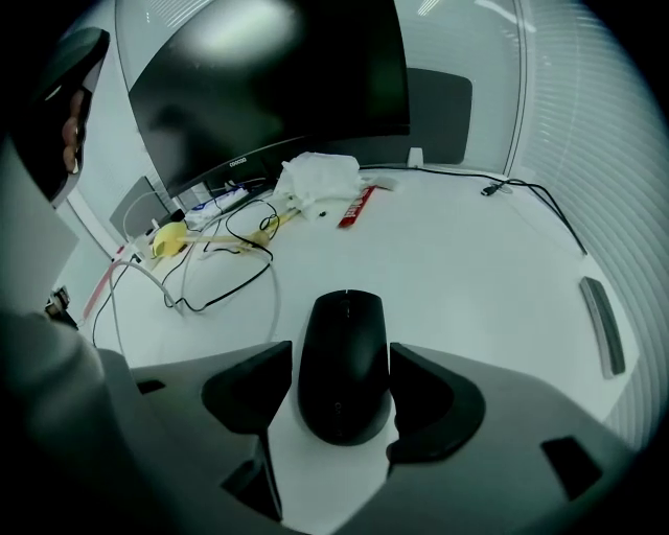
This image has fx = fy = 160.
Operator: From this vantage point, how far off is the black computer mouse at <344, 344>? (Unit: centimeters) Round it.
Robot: 10 centimetres
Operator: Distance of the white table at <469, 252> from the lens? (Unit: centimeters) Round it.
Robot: 16 centimetres
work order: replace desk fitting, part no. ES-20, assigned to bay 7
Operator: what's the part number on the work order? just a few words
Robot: part no. ES-20
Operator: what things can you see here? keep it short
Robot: monitor, mouse, cables, crumpled white plastic, red wrapper, grey bar, table, gripper jaws
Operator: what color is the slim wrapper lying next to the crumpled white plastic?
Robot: it's red with some white lettering.
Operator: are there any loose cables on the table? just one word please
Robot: yes
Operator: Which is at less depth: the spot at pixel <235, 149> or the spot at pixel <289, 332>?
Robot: the spot at pixel <289, 332>
